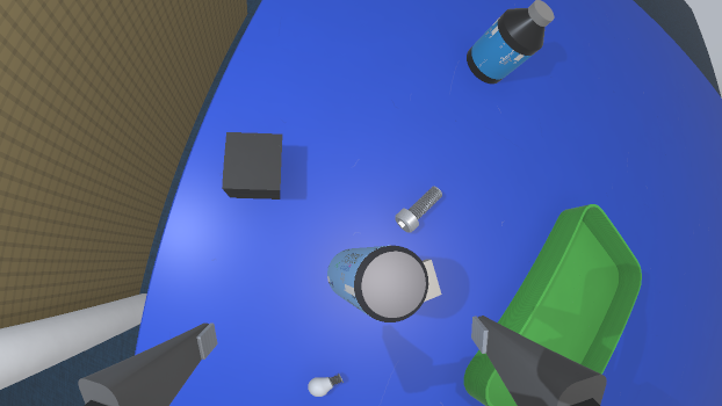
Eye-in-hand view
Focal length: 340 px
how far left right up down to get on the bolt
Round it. 7 cm to the right / 3 cm up
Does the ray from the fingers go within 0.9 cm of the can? no
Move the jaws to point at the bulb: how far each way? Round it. 3 cm to the left / 14 cm down
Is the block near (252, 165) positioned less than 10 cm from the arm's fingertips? no
